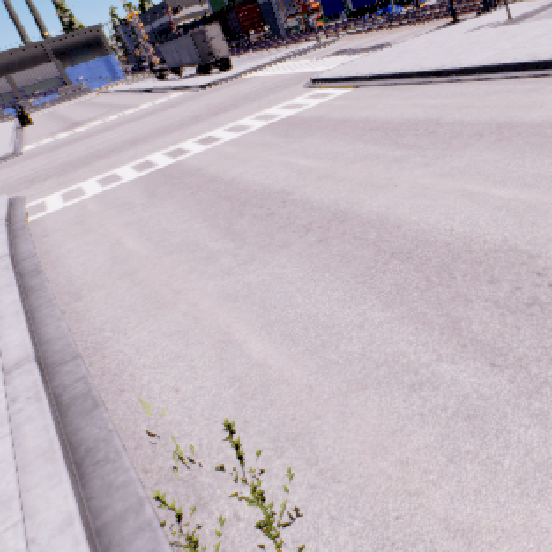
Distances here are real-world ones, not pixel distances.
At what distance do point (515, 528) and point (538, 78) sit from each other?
11187mm

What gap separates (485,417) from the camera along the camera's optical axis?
3.90 m

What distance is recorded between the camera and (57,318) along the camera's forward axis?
864 centimetres

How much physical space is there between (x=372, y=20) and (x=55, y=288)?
4005 cm

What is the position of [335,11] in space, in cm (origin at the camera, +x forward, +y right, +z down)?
(5387, 601, -2644)

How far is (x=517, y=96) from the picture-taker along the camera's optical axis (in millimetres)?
10825

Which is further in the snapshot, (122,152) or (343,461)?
(122,152)

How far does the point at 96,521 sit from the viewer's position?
4576 millimetres

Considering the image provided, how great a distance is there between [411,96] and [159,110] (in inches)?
874

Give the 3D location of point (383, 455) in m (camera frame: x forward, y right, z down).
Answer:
(4.01, 0.78, 1.24)

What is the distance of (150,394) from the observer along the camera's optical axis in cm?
599

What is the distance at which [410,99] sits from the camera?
551 inches

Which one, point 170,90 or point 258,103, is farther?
point 170,90

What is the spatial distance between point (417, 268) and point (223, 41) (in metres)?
46.9

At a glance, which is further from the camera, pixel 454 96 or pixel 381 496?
pixel 454 96

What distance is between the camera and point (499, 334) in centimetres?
459

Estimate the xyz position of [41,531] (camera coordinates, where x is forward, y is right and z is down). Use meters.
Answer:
(4.37, -1.52, 1.70)

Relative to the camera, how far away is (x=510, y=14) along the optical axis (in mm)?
19658

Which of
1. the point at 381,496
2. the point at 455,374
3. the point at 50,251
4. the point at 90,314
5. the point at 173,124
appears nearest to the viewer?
the point at 381,496

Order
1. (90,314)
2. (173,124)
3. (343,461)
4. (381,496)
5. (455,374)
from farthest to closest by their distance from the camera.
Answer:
(173,124) → (90,314) → (455,374) → (343,461) → (381,496)

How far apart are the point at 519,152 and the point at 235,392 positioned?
5.65 m

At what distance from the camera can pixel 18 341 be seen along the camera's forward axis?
25.4ft

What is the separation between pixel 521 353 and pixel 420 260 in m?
2.15
